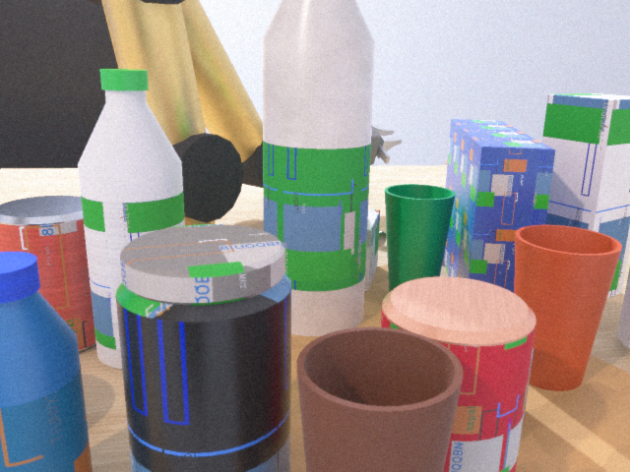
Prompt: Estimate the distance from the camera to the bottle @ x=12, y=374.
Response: 25.2 cm

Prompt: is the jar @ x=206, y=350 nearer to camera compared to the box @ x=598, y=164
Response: Yes

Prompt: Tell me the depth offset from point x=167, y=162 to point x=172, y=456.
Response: -14.6 cm

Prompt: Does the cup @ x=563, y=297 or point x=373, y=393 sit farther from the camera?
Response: The cup @ x=563, y=297

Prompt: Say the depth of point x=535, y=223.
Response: 46.9 cm

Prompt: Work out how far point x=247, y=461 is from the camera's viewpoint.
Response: 27.1 cm

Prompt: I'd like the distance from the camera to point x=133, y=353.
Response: 25.9 cm

